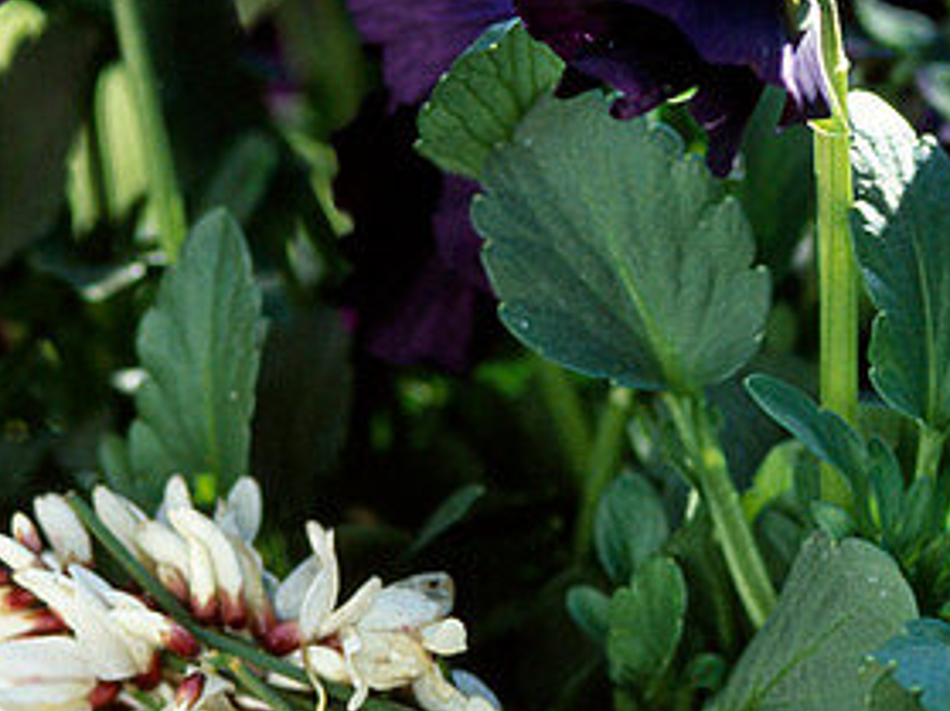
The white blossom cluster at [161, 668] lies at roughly four hundred six millimetres from the camera.
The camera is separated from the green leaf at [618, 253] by three hundred ninety-seven millimetres.
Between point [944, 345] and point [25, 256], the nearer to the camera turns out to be point [944, 345].
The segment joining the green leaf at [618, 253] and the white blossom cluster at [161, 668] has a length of forty-eight millimetres.
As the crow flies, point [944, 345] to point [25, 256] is one hundred four millimetres.
